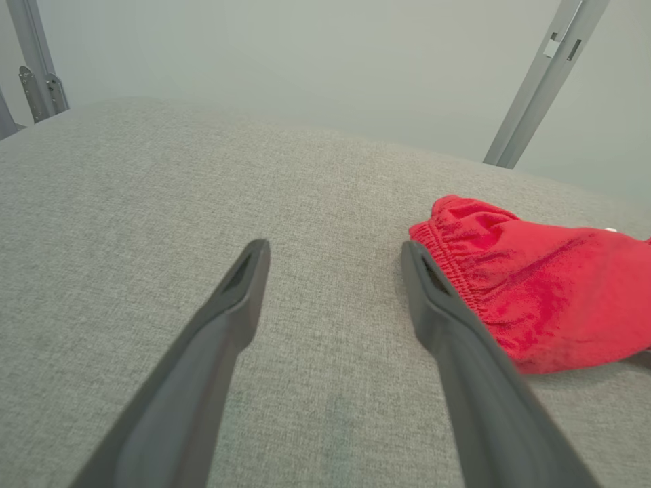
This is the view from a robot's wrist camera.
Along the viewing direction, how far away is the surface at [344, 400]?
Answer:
I'd say 15.8cm.
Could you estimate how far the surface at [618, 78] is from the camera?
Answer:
Looks like 56.4cm.
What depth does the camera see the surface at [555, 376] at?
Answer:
Roughly 18.3cm.
